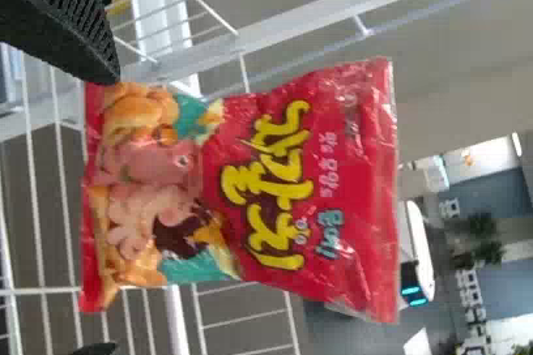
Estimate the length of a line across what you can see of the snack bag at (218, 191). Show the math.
Real size ≈ 20.0 cm
Edges: (84, 191), (395, 191)
Size in pixels = 395 - 84 = 311 px
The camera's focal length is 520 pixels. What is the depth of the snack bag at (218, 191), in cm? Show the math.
Distance from the camera = focal length × real size / size in pixels = 520 × 20.0 / 311 = 33.4 cm
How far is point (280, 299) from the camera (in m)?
1.064
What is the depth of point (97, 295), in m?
0.327
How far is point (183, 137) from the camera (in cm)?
32.5
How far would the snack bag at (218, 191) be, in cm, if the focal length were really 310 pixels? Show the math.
Distance from the camera = focal length × real size / size in pixels = 310 × 20.0 / 311 = 19.9 cm
